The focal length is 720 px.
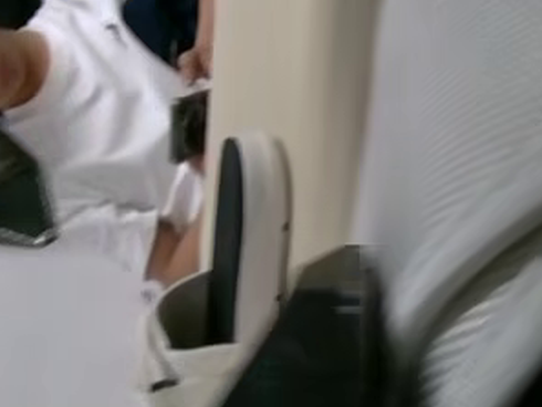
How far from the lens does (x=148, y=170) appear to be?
1.100 m

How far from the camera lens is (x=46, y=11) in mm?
1180

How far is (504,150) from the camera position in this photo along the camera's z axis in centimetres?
6.4

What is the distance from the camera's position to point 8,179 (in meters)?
0.195

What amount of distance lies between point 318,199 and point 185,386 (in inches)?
5.43

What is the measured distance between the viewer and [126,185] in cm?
111.3

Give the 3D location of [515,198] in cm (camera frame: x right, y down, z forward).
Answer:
(2.1, 0.0, 6.0)

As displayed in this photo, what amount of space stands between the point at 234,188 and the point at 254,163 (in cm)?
2.3

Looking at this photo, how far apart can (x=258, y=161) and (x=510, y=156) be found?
1.040 feet

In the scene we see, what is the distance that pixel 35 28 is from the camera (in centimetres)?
117.6

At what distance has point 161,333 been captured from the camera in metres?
0.428

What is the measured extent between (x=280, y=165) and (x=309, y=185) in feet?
0.114

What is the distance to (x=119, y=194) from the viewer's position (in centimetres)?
112.2

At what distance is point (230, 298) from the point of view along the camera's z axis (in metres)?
0.397

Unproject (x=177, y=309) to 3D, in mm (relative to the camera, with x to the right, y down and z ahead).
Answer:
(-57, 66, 458)

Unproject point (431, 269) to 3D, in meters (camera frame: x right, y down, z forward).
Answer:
(0.015, 0.006, 0.066)

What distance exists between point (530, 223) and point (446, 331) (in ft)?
0.041

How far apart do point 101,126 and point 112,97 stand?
0.153ft
